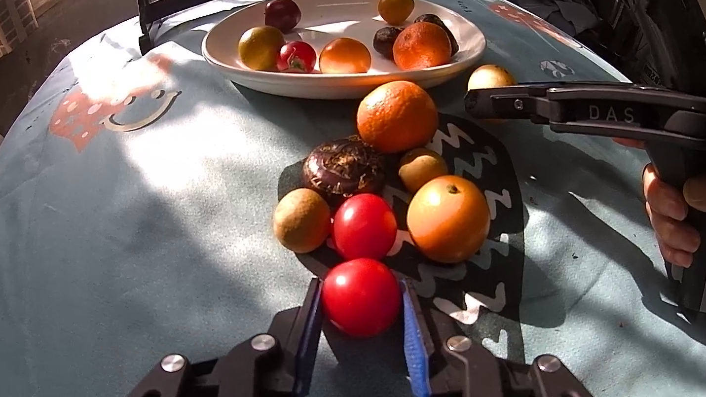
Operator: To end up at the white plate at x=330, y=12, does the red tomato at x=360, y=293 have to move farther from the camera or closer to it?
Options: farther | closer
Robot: farther
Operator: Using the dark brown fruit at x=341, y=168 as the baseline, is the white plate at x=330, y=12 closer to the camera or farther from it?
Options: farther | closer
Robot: farther
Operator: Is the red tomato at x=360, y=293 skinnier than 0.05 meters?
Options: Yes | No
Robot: Yes
